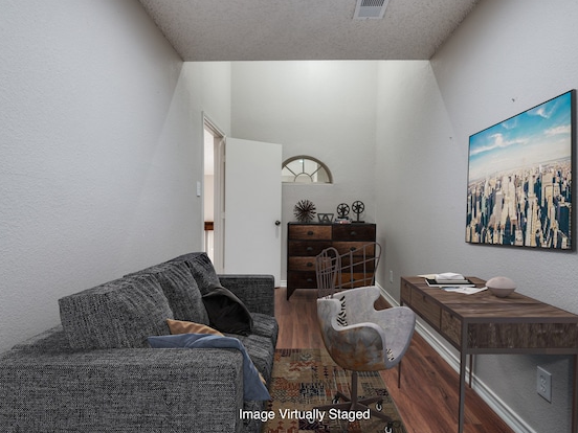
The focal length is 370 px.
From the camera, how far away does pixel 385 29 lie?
2673 millimetres

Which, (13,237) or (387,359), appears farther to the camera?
(387,359)

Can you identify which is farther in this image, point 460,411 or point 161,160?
point 161,160

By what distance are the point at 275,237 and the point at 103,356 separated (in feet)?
12.9

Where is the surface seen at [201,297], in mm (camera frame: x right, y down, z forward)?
(-505, 470, 2194)

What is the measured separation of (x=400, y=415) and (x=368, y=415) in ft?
0.72

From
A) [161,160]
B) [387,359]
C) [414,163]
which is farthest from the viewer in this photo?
[414,163]

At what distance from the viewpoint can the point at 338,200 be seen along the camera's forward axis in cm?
549

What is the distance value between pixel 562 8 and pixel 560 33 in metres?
0.11

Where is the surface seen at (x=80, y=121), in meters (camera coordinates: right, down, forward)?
(-0.99, -0.45, 1.82)

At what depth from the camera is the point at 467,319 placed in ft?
4.76

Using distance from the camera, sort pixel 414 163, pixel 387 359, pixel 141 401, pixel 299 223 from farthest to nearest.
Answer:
pixel 299 223 > pixel 414 163 > pixel 387 359 > pixel 141 401

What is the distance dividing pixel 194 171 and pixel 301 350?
197cm

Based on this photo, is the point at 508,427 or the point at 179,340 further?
the point at 508,427

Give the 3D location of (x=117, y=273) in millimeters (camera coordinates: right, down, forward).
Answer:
(-988, 330, 2212)

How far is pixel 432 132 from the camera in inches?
125

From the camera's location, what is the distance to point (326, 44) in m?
2.93

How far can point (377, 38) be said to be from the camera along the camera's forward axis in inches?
111

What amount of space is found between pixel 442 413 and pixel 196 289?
154 centimetres

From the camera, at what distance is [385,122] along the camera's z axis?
490 centimetres

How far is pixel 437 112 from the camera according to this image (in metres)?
3.09

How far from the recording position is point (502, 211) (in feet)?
6.63

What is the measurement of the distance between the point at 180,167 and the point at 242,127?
8.06 feet
